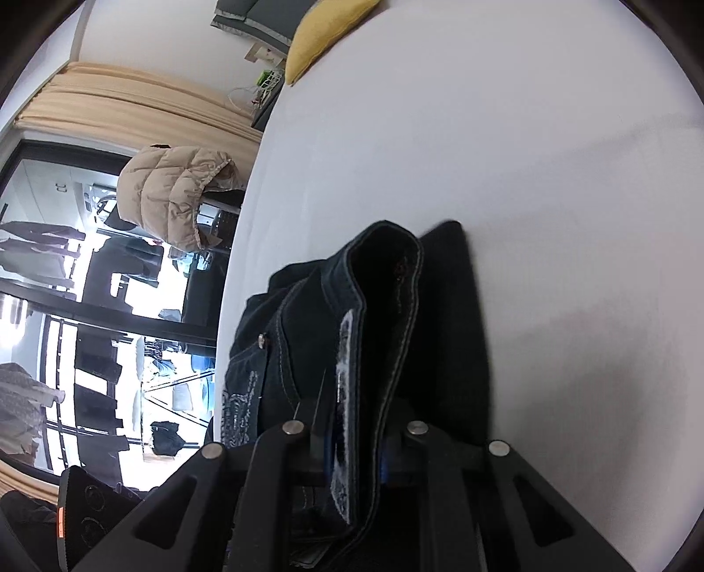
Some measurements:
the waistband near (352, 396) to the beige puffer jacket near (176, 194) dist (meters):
1.311
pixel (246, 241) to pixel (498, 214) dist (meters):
0.438
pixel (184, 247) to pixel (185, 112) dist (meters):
0.957
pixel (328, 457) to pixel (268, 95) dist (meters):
1.947
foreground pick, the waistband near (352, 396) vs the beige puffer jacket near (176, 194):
waistband
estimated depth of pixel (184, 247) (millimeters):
1127
